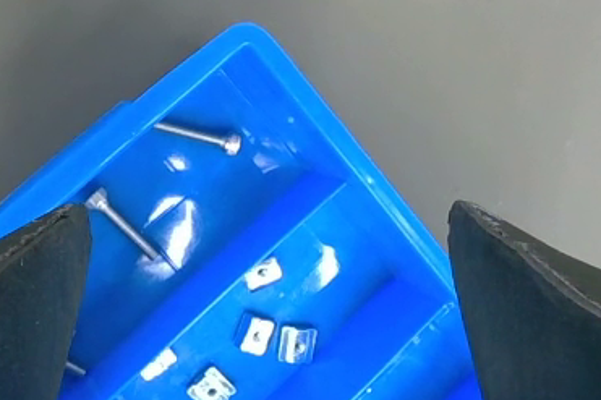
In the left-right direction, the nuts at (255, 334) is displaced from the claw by 0.6 centimetres left.
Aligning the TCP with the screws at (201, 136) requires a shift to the left.
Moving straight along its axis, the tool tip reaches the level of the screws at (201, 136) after 13.3 centimetres.
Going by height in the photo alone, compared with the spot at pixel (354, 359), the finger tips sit higher.
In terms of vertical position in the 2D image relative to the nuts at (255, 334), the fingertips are further up.
